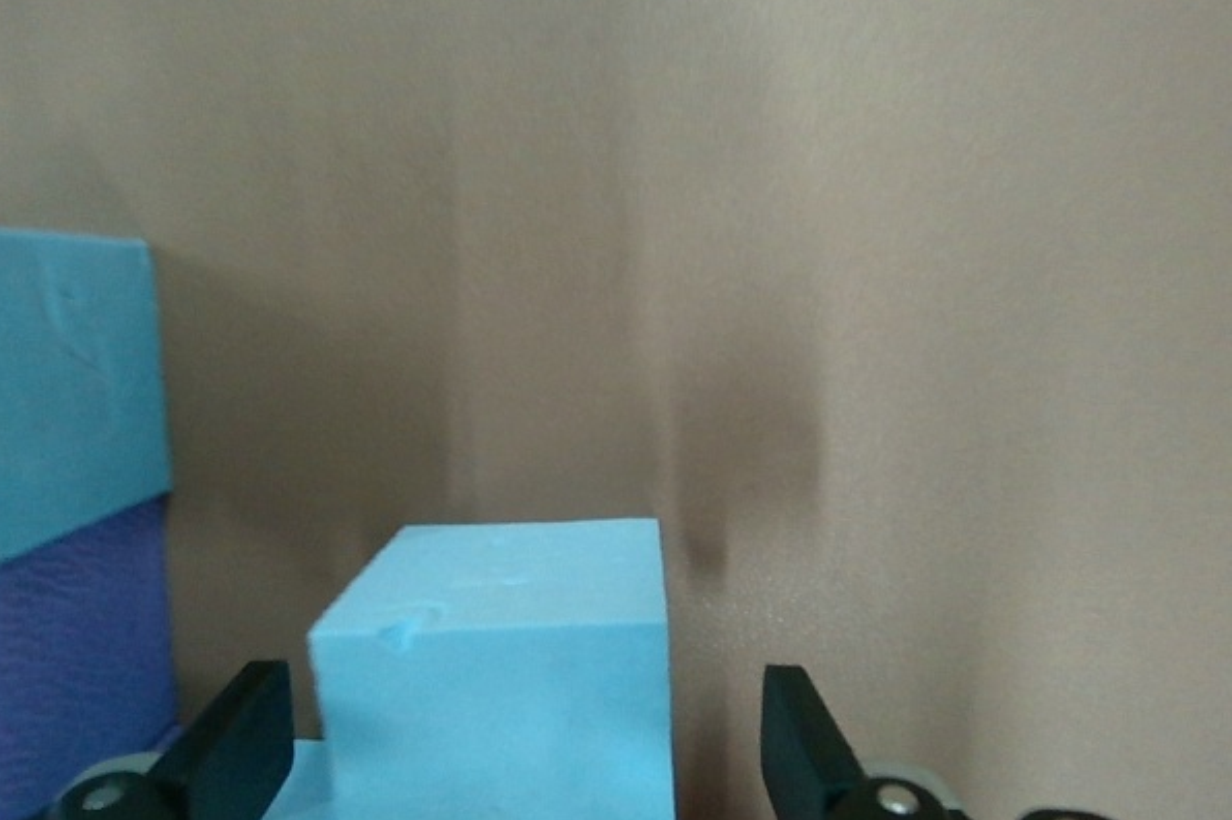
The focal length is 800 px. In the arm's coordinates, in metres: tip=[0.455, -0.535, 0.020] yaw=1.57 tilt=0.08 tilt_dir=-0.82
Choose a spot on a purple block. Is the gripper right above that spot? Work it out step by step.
Purple block: at (65, 666)
Spot straight below the gripper: (526, 710)
Offset right in the image ≈ -0.091 m
Offset up in the image ≈ 0.014 m
Image right, in the arm's axes = (cos(yaw), sin(yaw)) = (cos(1.57), sin(1.57)) = (0.001, 1.000)
Image up, in the arm's axes = (-sin(yaw), cos(yaw)) = (-1.000, 0.001)
Move = offset right × image right + offset up × image up = -0.091 × (0.001, 1.000) + 0.014 × (-1.000, 0.001) = (-0.014, -0.091) m
Goal = tip + move = (0.455, -0.535) + (-0.014, -0.091) = (0.441, -0.626) m
Distance to move = √((-0.014)² + (-0.091)²) = 0.092 m
Lined up (within 0.02 m)? 0.092 ≥ 0.02, so no
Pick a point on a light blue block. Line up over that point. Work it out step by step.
Light blue block: at (21, 389)
Spot straight below the gripper: (526, 710)
Offset right in the image ≈ -0.087 m
Offset up in the image ≈ 0.070 m
Image right, in the arm's axes = (cos(yaw), sin(yaw)) = (cos(1.57), sin(1.57)) = (0.001, 1.000)
Image up, in the arm's axes = (-sin(yaw), cos(yaw)) = (-1.000, 0.001)
Move = offset right × image right + offset up × image up = -0.087 × (0.001, 1.000) + 0.070 × (-1.000, 0.001) = (-0.070, -0.087) m
Goal = tip + move = (0.455, -0.535) + (-0.070, -0.087) = (0.385, -0.622) m
Distance to move = √((-0.070)² + (-0.087)²) = 0.112 m
Lined up to begin with (within 0.02 m)? 0.112 ≥ 0.02, so no
